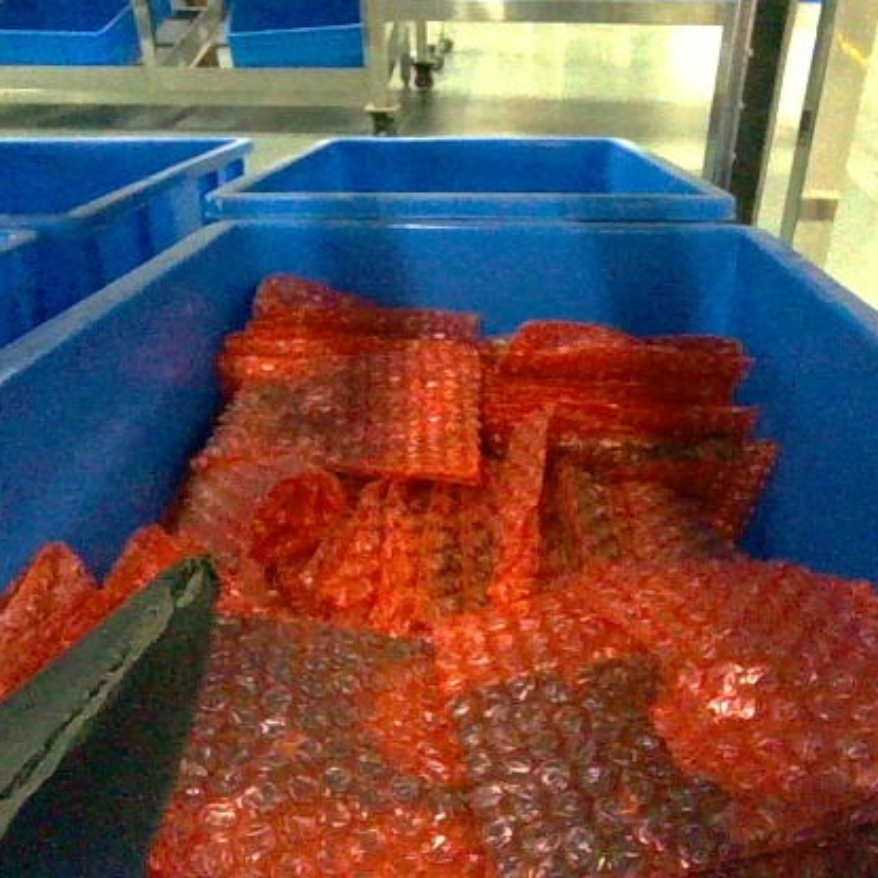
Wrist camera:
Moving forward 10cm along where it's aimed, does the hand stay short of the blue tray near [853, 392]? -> yes
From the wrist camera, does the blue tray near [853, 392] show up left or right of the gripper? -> right
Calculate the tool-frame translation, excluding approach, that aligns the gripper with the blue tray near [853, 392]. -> right by 15.1cm, then down by 11.5cm
